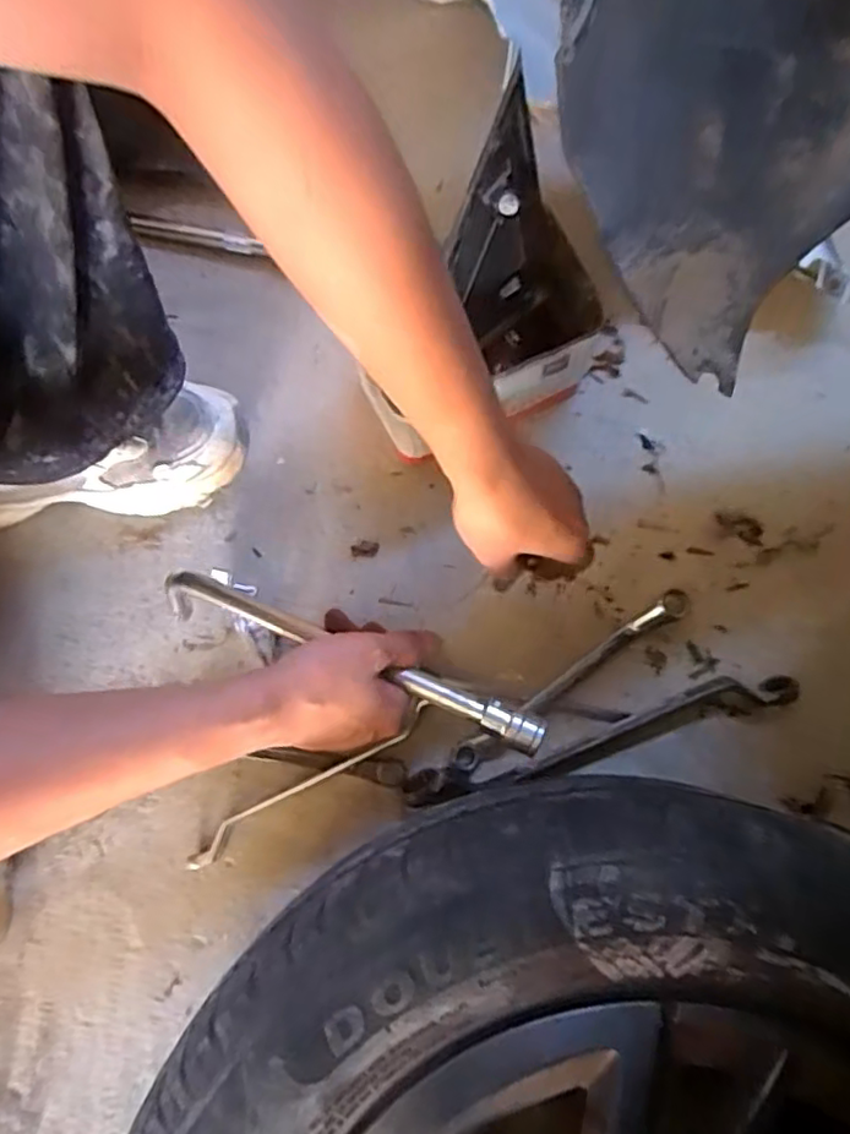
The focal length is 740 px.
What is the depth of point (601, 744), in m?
0.530
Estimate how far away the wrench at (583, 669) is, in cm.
55.6
